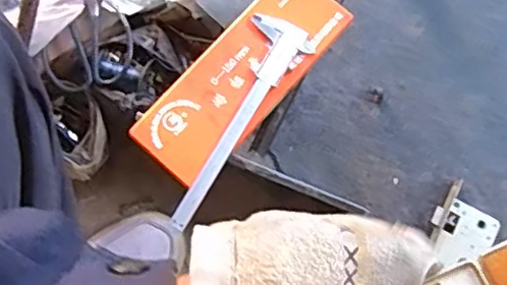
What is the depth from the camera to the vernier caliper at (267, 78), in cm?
61.6
